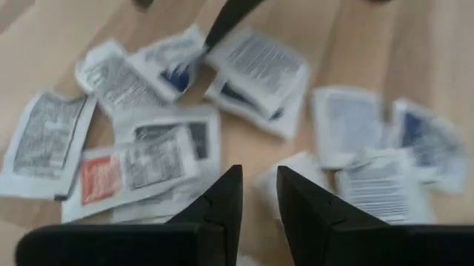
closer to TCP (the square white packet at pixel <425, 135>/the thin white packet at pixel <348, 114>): the thin white packet
